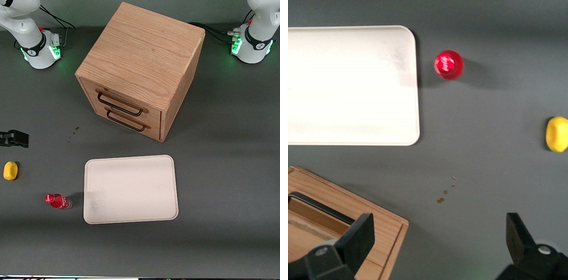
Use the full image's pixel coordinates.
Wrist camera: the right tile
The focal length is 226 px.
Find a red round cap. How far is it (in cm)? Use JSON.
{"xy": [448, 64], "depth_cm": 38.6}
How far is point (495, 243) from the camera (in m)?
0.62
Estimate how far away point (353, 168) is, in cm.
56.8
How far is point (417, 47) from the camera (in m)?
0.48
